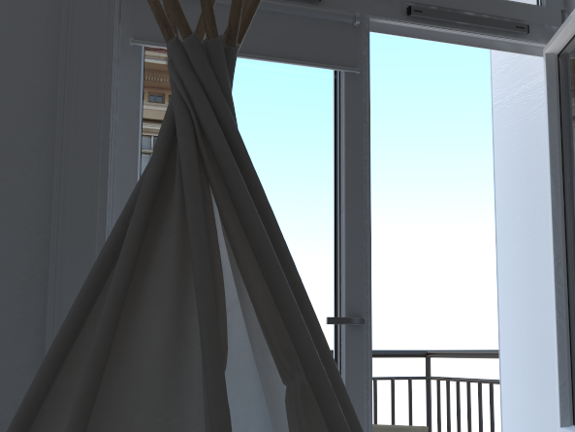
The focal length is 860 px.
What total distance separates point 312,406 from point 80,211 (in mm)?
866

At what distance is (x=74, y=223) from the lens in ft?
5.69

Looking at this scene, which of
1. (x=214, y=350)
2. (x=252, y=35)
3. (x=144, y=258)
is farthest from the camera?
(x=252, y=35)

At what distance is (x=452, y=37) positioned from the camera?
2.33 metres

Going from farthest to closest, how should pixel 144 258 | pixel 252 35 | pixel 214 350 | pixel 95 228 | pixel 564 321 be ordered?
pixel 564 321
pixel 252 35
pixel 95 228
pixel 144 258
pixel 214 350

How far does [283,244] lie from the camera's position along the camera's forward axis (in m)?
1.18

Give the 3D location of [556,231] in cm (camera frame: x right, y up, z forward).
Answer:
(71, -4, 225)

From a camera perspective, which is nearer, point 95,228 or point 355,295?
point 95,228

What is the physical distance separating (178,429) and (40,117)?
3.11 ft

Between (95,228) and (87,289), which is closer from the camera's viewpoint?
(87,289)

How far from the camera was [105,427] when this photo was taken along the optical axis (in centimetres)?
100

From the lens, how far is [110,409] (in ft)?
3.32

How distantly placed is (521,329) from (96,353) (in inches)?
70.6

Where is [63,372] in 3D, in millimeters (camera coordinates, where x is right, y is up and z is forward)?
(-287, -200, 1119)

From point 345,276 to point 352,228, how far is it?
12 centimetres

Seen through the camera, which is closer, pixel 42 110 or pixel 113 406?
pixel 113 406

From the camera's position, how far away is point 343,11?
218cm

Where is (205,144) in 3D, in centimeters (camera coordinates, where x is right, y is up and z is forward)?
(-11, 10, 116)

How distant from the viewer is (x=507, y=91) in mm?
2672

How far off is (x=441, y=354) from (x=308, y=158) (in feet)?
7.90

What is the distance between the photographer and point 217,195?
112 centimetres

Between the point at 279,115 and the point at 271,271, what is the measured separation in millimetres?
1058

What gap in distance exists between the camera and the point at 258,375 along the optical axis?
4.19ft
